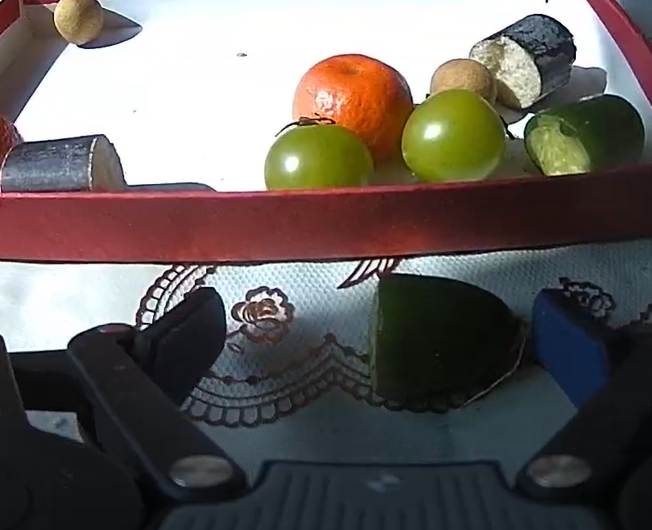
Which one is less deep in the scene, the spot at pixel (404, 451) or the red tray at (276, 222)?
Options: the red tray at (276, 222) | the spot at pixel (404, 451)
the spot at pixel (404, 451)
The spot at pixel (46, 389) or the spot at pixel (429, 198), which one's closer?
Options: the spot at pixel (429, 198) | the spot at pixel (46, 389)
the spot at pixel (46, 389)
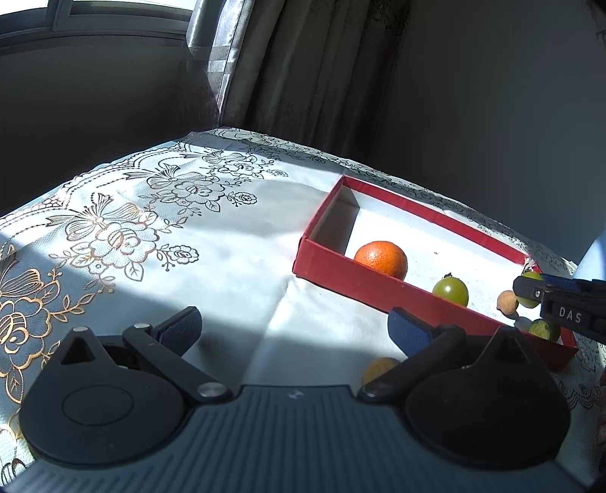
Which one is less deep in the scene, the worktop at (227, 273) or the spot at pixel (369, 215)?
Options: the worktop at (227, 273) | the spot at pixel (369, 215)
the worktop at (227, 273)
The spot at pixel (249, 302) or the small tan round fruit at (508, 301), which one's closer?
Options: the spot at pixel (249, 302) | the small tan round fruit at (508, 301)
the spot at pixel (249, 302)
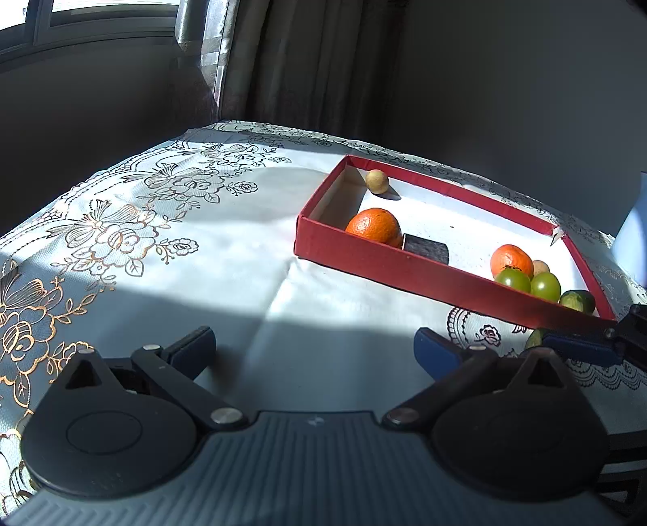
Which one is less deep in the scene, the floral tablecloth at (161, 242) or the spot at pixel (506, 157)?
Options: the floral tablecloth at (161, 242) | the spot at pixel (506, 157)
the floral tablecloth at (161, 242)
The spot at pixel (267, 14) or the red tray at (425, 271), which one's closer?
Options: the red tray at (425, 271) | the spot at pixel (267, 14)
the red tray at (425, 271)
